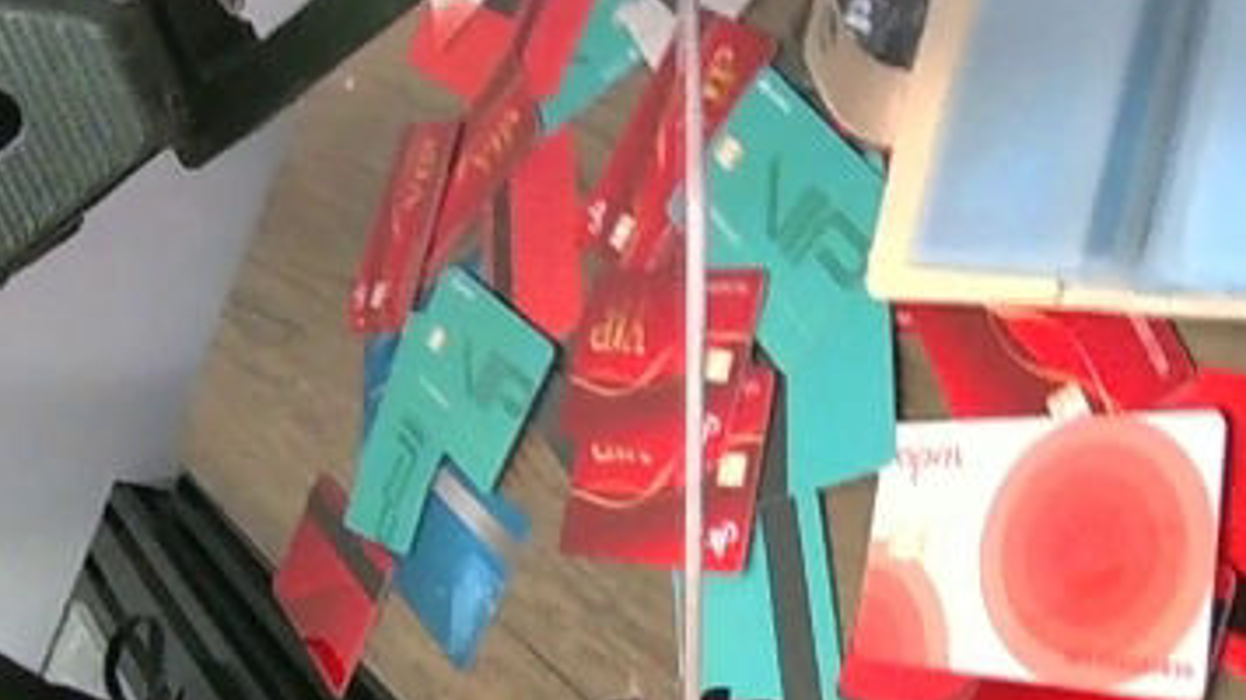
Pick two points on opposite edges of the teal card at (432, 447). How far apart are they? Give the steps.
True size ≈ 9.6 cm
Opposite edges: (388, 543), (500, 302)
Size in the image = √((500 − 388)² + (543 − 302)²) = 266 px
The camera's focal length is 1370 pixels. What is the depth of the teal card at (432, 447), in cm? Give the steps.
Depth = focal length × true size ÷ size in the image = 1370 × 9.6 ÷ 266 = 49.4 cm
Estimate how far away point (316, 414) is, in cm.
57.2
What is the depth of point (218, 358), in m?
0.687
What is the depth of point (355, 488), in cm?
52.5
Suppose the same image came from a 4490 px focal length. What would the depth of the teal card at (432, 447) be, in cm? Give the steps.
Depth = focal length × true size ÷ size in the image = 4490 × 9.6 ÷ 266 = 162.0 cm
